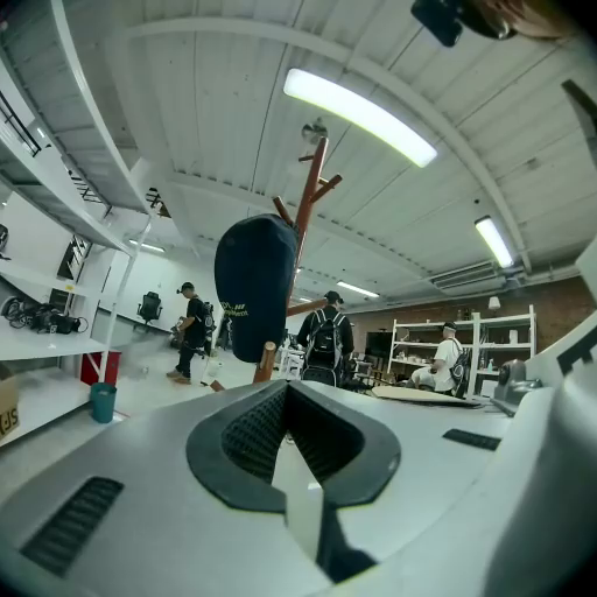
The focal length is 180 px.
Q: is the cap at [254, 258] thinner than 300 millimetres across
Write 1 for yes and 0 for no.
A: 1
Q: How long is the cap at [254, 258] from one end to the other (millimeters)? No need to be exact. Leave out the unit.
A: 252
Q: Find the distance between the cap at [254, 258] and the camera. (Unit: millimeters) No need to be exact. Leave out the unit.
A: 267
